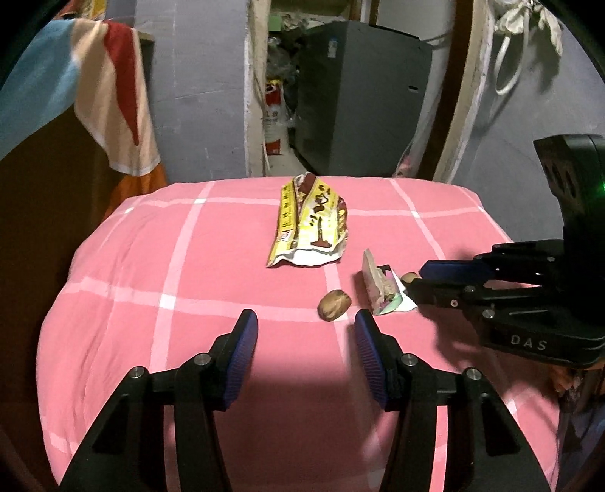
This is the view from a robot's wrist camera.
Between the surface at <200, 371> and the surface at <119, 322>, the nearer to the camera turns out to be the surface at <200, 371>.
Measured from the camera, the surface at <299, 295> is fifteen centimetres away.
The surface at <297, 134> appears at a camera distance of one hundred thirty-one centimetres.
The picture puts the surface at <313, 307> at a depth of fourteen centimetres.
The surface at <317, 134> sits one hundred six centimetres from the camera.
